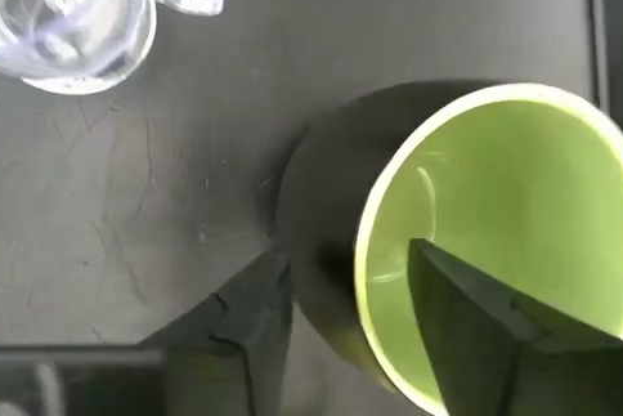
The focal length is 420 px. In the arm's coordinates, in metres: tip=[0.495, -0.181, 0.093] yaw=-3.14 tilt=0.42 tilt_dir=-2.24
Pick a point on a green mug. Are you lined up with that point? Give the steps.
Green mug: pixel (512, 184)
Going straight down, the gripper lands at: (279, 222)
Offset right in the image ~ 0.062 m
Offset up in the image ~ 0.019 m
Image right, in the arm's axes = (cos(yaw), sin(yaw)) = (cos(-3.14), sin(-3.14)) = (-1.000, -0.002)
Image up, in the arm's axes = (-sin(yaw), cos(yaw)) = (0.002, -1.000)
Move = offset right * image right + offset up * image up = 0.062 * (-1.000, -0.002) + 0.019 * (0.002, -1.000) = (-0.062, -0.019) m
New position = tip + move = (0.495, -0.181) + (-0.062, -0.019) = (0.433, -0.200) m
Distance to move = sqrt((-0.062)**2 + (-0.019)**2) = 0.065 m
Lined up (within 0.02 m)? 0.065 >= 0.02, so no
